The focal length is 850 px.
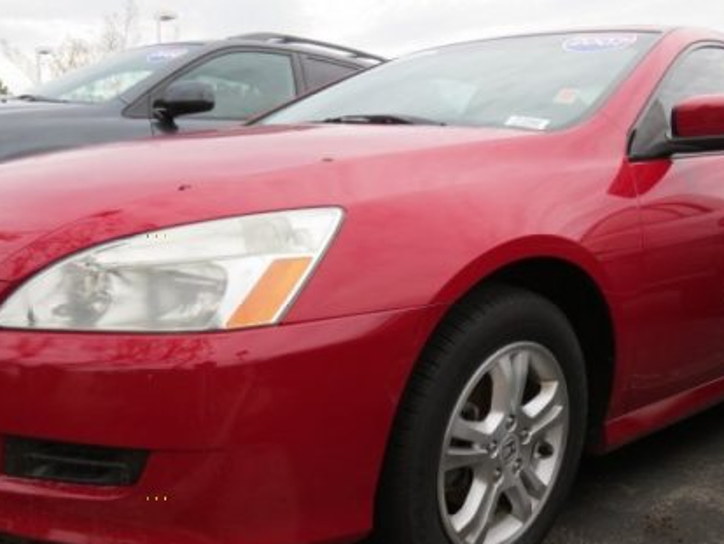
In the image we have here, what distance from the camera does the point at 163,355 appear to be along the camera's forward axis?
1422mm

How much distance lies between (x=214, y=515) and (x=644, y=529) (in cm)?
132

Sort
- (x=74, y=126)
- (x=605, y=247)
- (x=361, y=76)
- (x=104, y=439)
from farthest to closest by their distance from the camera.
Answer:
(x=74, y=126) → (x=361, y=76) → (x=605, y=247) → (x=104, y=439)

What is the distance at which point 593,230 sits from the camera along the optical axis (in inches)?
79.9

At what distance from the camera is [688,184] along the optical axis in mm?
2356

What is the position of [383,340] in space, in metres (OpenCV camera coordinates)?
(0.04, 0.13, 1.57)

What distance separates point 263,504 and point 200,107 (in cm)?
225

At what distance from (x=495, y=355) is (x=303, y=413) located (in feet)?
1.68

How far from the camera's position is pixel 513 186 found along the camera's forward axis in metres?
1.90

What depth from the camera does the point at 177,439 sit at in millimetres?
1431

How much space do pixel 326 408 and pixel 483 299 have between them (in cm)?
46

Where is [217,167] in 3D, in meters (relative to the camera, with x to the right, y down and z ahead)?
(-0.30, -0.22, 1.79)

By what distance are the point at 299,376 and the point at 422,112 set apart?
50.7 inches

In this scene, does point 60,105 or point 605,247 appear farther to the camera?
point 60,105

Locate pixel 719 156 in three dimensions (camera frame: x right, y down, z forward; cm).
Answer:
(106, -34, 255)

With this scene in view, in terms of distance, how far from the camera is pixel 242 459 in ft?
4.76

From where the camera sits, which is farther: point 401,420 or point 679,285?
point 679,285

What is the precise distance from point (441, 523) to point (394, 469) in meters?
0.20

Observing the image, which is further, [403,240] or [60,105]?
[60,105]

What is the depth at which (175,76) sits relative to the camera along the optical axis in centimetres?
440

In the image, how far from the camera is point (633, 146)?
2267 mm

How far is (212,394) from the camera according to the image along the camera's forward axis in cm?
142

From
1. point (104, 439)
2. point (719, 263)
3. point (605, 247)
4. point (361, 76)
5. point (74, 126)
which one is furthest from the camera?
point (74, 126)
